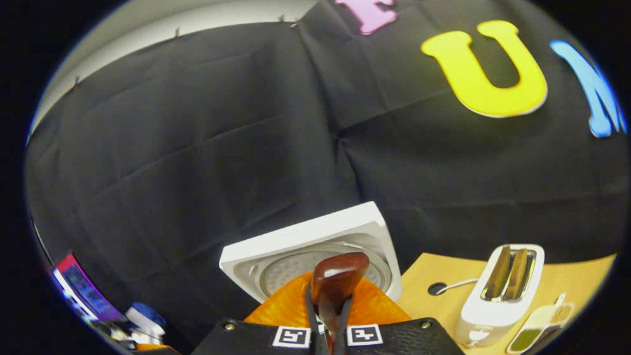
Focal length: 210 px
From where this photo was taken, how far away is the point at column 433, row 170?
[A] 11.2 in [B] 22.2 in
[B] 22.2 in
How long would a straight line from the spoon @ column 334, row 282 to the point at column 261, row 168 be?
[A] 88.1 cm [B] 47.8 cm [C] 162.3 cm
[A] 88.1 cm
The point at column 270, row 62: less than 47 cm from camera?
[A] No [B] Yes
[A] No
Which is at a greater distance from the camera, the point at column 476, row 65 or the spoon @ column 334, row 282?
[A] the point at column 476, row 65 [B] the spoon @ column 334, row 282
[A] the point at column 476, row 65
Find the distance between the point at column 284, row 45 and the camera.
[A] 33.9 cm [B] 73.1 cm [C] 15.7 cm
[B] 73.1 cm
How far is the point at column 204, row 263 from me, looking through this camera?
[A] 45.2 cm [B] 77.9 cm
[B] 77.9 cm
